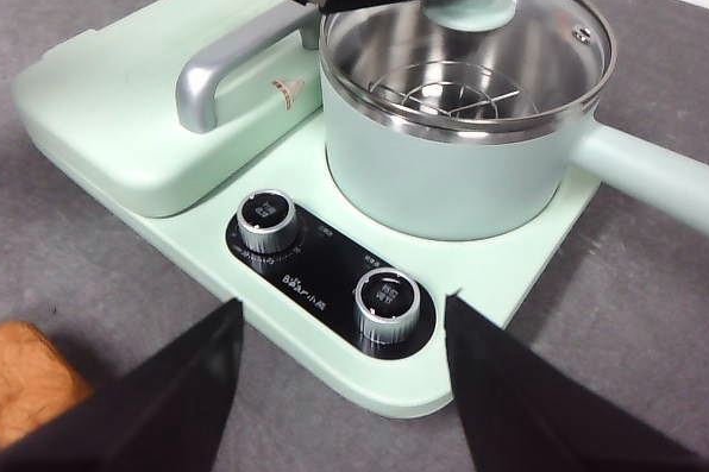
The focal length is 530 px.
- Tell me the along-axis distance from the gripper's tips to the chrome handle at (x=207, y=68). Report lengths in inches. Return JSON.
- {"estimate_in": 8.2}
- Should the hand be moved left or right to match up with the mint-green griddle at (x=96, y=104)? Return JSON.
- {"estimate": "left"}
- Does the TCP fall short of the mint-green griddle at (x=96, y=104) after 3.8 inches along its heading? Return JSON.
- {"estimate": true}
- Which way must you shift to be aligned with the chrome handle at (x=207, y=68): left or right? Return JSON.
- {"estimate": "left"}
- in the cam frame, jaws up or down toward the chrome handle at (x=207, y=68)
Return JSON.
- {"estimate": "up"}
